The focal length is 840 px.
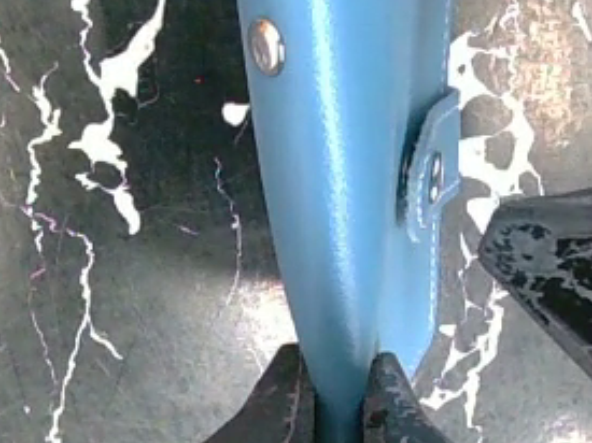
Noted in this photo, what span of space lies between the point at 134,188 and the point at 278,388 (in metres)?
0.09

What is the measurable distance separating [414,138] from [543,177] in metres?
0.09

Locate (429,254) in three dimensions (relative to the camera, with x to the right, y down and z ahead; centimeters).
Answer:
(2.6, 0.6, 15.9)

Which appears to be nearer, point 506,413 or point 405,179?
point 405,179

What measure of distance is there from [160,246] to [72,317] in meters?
0.03

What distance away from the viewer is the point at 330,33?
3.78 inches

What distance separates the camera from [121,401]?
208mm

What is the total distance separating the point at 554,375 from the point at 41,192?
0.15m

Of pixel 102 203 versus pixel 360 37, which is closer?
pixel 360 37

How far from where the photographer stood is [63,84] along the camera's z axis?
0.602 ft

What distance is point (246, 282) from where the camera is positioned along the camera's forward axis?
20.7 centimetres

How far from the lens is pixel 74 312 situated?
198mm

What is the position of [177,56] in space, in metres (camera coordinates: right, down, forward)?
(-0.026, -0.036, 0.188)

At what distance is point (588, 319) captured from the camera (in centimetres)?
11.6

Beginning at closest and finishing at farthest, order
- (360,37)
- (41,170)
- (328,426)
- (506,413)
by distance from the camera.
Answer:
(360,37)
(328,426)
(41,170)
(506,413)

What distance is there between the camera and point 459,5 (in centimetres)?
20.0

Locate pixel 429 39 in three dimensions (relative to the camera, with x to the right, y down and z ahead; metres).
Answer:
(0.023, -0.031, 0.143)

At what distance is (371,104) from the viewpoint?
0.10m

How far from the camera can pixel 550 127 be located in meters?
0.22

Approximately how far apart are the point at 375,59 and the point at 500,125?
4.71 inches

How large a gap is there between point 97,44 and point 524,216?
0.10 meters

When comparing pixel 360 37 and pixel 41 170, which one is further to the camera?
pixel 41 170

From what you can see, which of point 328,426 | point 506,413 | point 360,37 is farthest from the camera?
point 506,413
